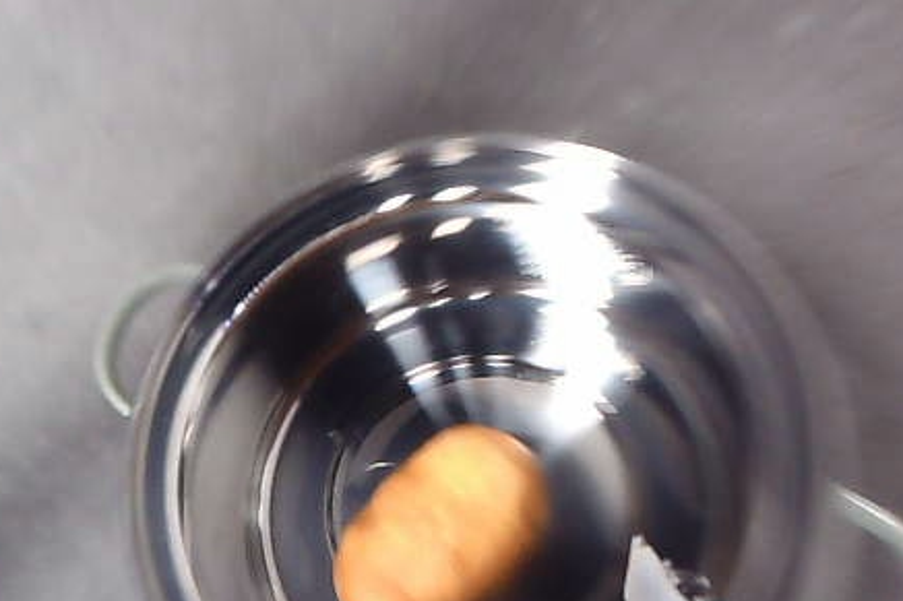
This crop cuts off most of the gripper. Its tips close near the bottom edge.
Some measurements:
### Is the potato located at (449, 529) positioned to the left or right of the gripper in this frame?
Confirmed: right.

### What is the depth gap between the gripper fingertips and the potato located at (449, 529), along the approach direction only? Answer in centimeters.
18.3 cm ahead.

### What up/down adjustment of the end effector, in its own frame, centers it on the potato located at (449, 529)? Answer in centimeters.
It's 9.0 cm down in the gripper's frame.

